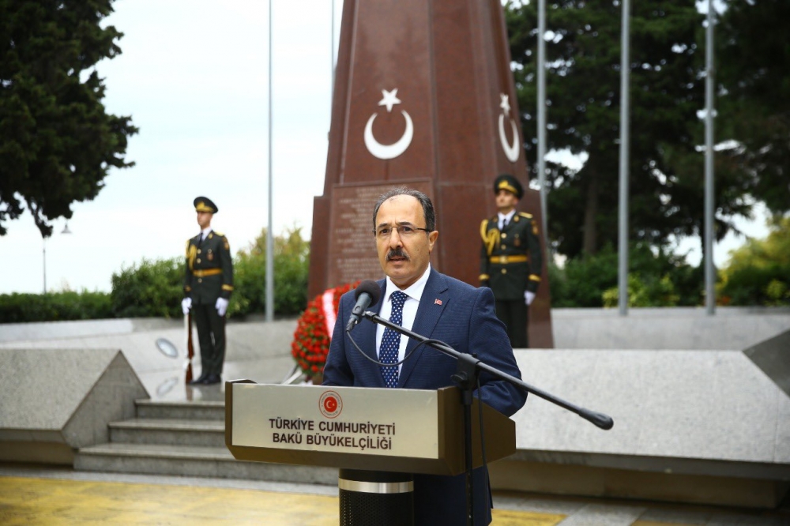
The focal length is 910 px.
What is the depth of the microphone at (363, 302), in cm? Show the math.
Edge pixels: (364, 280), (353, 329)
Actual size parallel to the image plane: about 12.0 cm
Size in pixels = sqrt((364 - 353)^2 + (329 - 280)^2) = 50 px
Distance from the camera = focal length * actual size / size in pixels = 910 * 12.0 / 50 = 218.4 cm
